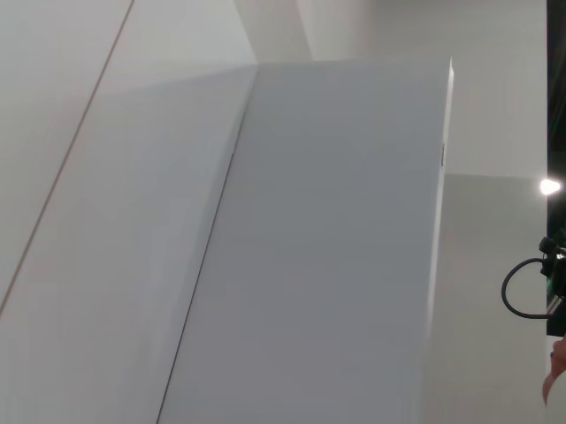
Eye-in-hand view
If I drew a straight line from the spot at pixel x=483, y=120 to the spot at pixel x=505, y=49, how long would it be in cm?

35.0

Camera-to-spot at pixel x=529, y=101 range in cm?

197.5

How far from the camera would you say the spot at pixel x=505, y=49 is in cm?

210.8

